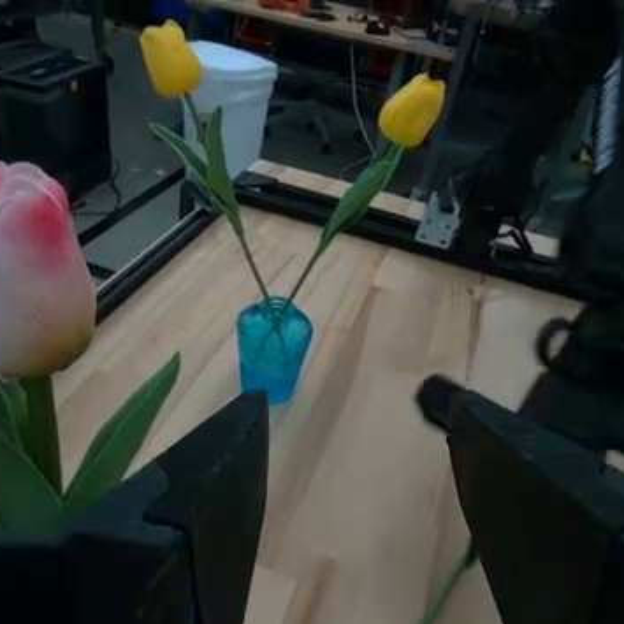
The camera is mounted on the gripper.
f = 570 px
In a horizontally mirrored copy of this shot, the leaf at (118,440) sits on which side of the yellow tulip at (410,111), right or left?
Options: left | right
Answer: right
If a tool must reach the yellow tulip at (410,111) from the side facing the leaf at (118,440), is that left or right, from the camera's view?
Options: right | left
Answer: left
